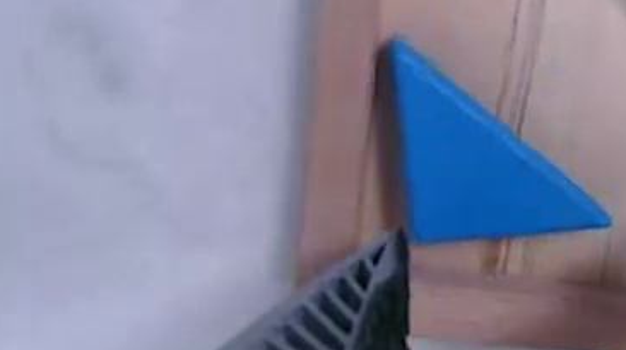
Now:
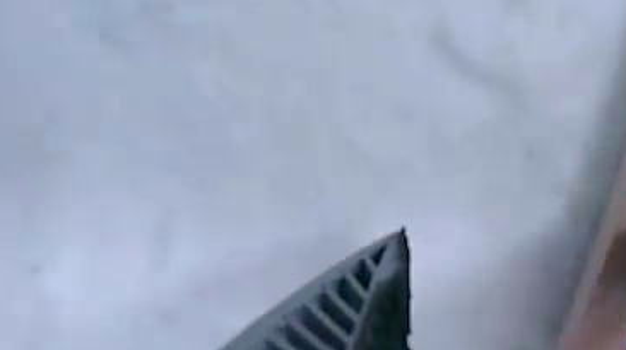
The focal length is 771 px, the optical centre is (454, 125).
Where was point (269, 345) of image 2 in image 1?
on the gripper
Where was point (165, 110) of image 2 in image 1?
out of view
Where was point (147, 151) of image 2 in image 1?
out of view
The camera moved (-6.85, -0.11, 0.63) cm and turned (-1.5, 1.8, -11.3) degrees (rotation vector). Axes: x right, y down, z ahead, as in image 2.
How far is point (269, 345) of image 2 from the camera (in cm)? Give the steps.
In image 1: it moves with the camera, so can't triangulate
Estimated depth ≈ 9.8 cm
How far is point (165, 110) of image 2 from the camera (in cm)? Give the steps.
In image 1: out of view, so can't triangulate
Estimated depth ≈ 12.6 cm
